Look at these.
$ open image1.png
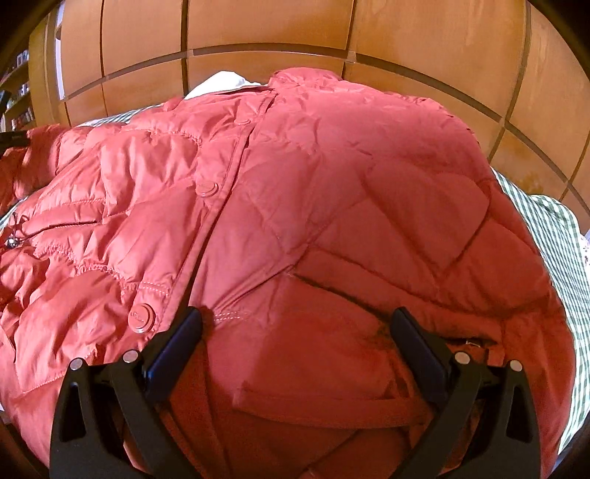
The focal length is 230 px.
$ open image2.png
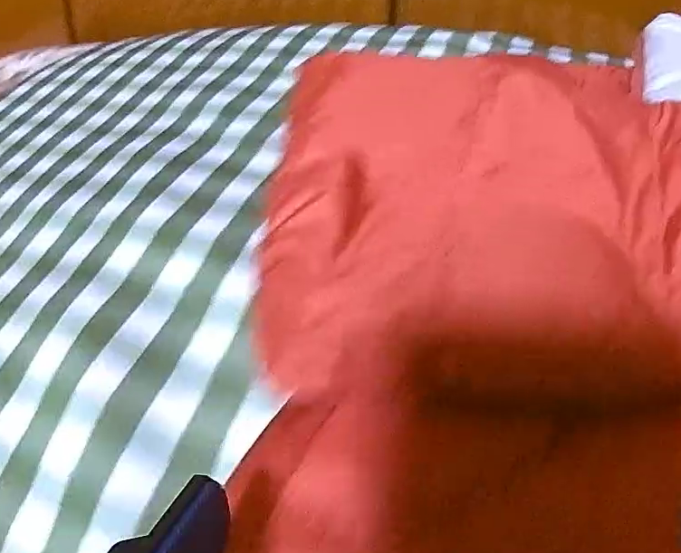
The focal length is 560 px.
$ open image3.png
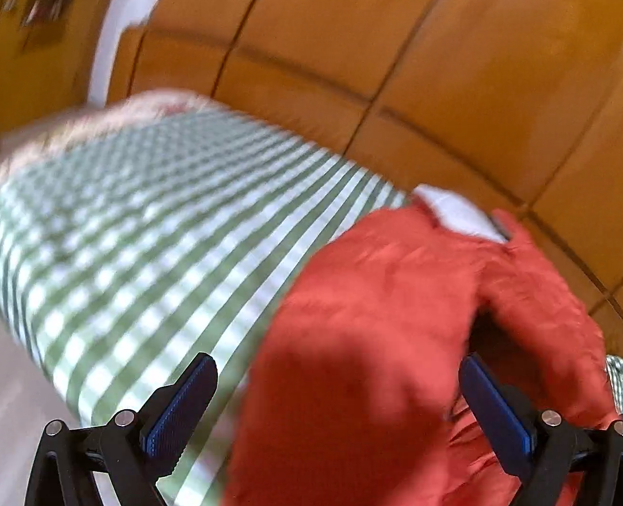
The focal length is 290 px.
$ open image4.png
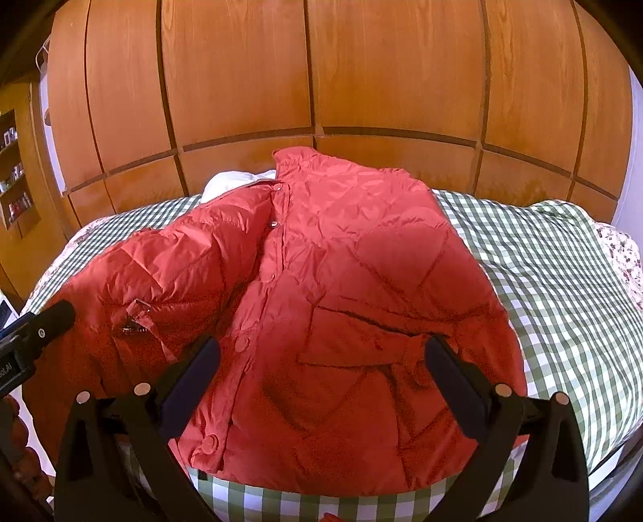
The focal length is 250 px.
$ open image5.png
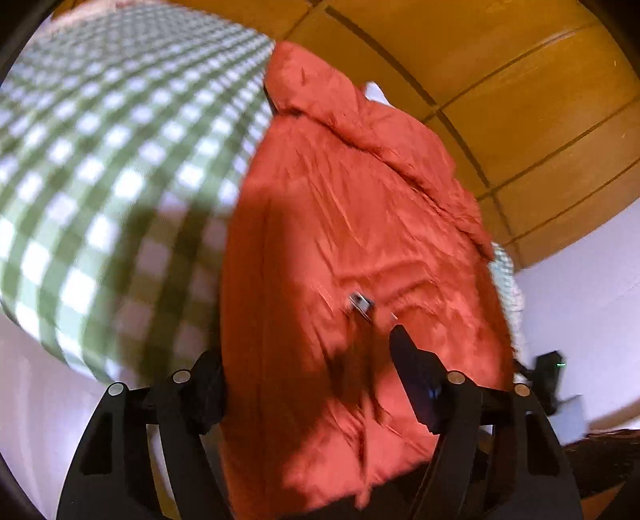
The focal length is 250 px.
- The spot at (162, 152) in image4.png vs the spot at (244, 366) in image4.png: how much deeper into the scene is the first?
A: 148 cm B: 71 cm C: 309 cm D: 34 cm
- D
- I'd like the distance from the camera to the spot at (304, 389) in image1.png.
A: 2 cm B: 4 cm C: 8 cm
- C
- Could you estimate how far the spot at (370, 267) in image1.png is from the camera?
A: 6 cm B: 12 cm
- B
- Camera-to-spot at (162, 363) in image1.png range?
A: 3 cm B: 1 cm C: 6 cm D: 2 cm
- C
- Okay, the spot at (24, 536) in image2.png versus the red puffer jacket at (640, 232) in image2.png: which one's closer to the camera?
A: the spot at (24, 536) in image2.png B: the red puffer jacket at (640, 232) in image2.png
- A
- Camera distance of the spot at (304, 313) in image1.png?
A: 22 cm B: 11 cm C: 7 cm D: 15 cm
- B
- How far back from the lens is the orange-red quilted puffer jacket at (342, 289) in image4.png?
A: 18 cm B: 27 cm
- B
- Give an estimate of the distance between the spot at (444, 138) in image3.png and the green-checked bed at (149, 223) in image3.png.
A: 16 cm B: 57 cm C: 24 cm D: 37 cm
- B
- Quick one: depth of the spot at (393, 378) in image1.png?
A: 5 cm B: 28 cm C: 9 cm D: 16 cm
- C
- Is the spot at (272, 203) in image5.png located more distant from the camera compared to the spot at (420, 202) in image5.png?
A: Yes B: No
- B
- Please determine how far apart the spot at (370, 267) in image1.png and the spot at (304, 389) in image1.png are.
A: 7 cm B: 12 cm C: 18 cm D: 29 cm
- A
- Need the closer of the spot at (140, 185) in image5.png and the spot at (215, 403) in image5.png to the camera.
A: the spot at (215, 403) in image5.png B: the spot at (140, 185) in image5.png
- A
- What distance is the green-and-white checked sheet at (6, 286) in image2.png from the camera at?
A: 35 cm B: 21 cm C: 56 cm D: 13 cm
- B
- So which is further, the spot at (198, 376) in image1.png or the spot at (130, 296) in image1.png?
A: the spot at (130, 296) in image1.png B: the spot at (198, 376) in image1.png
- A
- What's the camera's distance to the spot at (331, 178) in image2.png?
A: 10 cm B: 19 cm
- B
